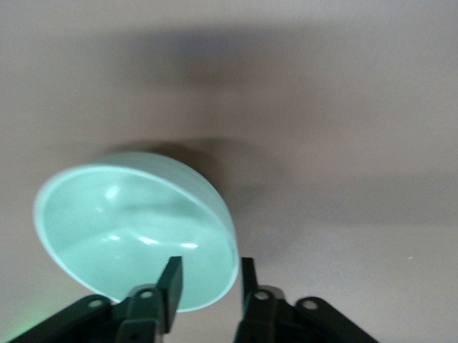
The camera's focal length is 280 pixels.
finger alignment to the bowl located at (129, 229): 3 inches to the left and 0 inches up.
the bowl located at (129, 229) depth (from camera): 9 inches.
